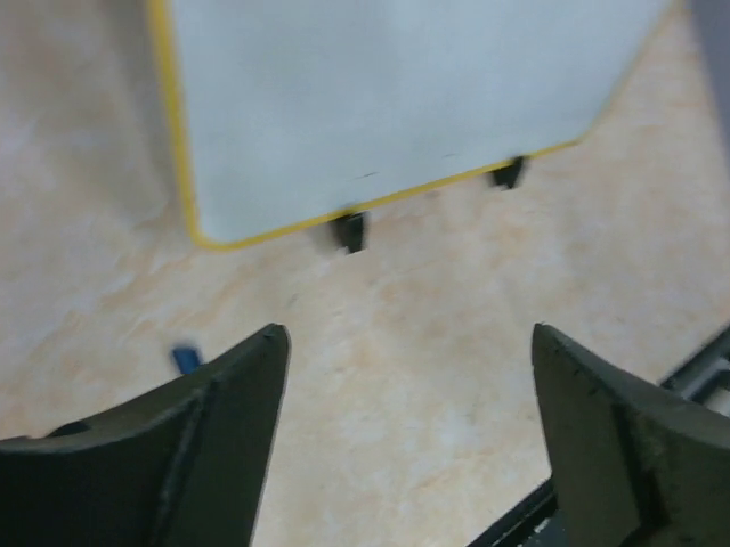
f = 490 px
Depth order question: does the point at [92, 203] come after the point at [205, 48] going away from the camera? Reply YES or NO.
YES
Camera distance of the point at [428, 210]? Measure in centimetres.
37.9 cm
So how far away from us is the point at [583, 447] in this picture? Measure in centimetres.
10.0 cm
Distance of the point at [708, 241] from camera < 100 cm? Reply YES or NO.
YES
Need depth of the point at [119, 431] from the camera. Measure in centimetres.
7.7 cm
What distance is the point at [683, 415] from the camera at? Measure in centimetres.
8.0 cm
